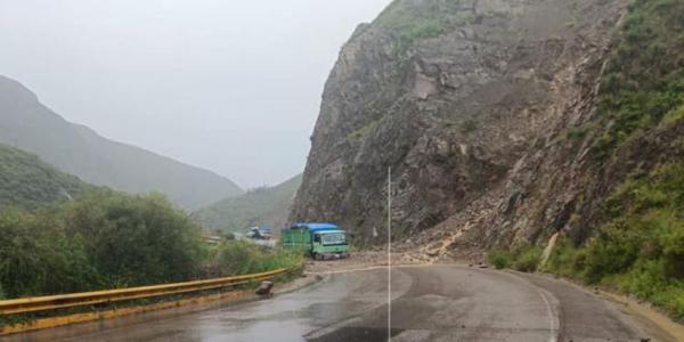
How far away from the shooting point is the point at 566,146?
38031 millimetres

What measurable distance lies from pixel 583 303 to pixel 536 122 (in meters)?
42.0

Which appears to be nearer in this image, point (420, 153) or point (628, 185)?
point (628, 185)

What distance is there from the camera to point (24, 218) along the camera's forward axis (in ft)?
46.4

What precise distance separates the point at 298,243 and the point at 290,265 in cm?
2358

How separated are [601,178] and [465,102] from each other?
111ft

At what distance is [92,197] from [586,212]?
2028cm

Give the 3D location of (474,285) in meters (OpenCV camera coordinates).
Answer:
(4.46, 3.85, 22.16)

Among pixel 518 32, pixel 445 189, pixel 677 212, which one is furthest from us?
pixel 518 32

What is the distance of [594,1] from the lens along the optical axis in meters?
68.7

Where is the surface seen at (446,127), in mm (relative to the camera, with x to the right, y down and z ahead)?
(9548, -4017, 60406)

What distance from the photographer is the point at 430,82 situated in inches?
2630

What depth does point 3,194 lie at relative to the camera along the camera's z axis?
44969 millimetres

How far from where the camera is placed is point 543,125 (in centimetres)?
5484

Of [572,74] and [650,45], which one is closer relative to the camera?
[650,45]

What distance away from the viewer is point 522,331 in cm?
1155

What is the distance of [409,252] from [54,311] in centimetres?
3650

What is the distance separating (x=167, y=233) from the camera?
18.5 m

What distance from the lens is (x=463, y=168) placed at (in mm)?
56125

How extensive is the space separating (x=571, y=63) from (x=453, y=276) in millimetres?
38425

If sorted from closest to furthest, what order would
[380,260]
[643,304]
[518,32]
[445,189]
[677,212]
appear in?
[643,304] < [677,212] < [380,260] < [445,189] < [518,32]

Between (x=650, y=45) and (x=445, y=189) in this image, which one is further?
(x=445, y=189)

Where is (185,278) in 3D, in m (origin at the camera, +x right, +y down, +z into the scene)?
(-4.75, 3.27, 20.02)
